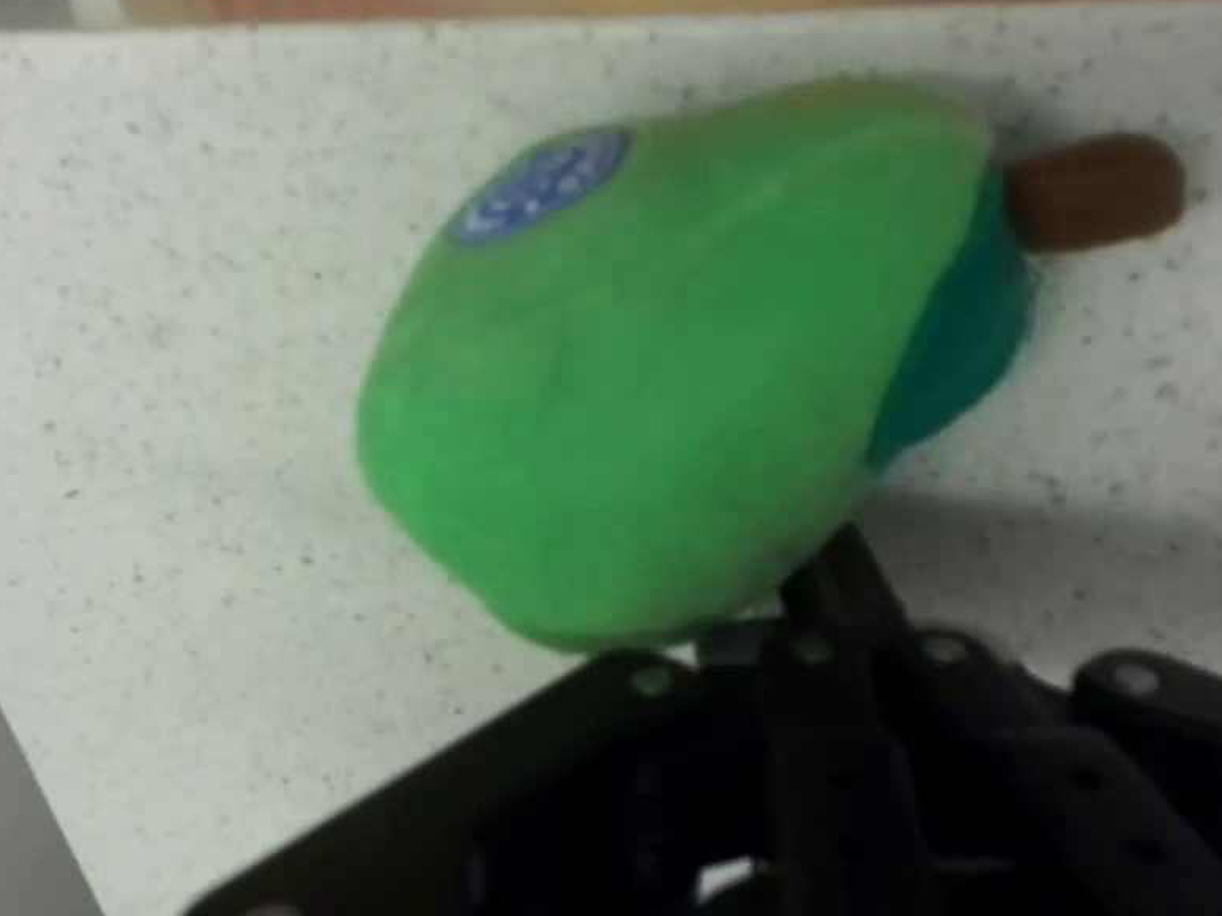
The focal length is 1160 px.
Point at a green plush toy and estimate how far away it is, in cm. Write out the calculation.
Position in the image: (708, 312)
Edge pixels: (438, 561), (943, 99)
Size in pixels = √((943 − 438)² + (561 − 99)²) = 684 px
Real size ≈ 8.1 cm
Distance from the camera = focal length × real size ÷ size in pixels = 1160 × 8.1 ÷ 684 = 13.7 cm
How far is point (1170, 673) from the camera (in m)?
0.119
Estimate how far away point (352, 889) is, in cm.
9.1
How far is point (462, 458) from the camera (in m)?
0.133
